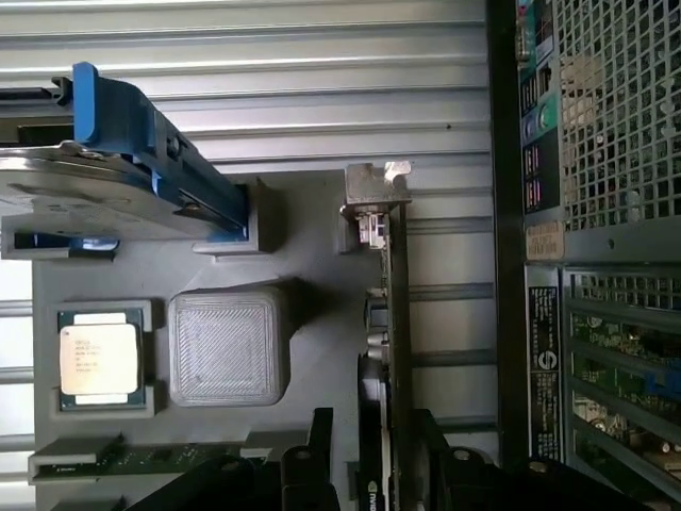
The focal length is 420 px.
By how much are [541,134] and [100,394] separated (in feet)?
0.871

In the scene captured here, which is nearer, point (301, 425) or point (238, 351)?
point (238, 351)

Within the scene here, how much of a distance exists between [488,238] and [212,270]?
16.1cm

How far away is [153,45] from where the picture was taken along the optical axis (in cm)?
24.9

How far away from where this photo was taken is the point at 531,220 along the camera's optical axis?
216mm

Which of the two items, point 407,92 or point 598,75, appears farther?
point 407,92

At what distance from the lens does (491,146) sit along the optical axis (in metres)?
0.230

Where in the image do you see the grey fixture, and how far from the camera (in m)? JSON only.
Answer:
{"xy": [310, 318], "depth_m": 0.241}

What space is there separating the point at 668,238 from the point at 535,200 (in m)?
0.088

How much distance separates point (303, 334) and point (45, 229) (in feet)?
0.448

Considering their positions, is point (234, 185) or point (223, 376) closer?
point (223, 376)

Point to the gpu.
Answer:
(396, 310)

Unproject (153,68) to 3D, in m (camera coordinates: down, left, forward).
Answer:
(-0.115, 0.111, 0.249)

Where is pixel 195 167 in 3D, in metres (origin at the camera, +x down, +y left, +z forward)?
(-0.030, 0.047, 0.135)

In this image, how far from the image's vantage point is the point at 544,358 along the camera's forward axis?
0.223m

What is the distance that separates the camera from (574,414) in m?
0.217

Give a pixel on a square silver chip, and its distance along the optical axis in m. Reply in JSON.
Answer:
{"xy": [100, 360], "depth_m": 0.222}

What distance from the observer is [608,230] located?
155 mm

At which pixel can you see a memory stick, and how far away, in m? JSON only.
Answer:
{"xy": [138, 457], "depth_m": 0.224}

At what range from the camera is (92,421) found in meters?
0.232

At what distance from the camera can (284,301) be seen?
108mm

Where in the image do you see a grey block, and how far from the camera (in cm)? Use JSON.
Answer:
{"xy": [230, 346], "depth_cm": 10.0}
